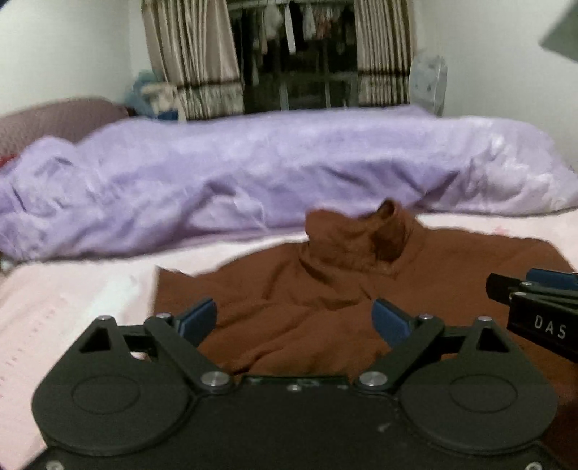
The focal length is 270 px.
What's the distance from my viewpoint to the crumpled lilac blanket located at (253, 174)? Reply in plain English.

Around 434 millimetres.

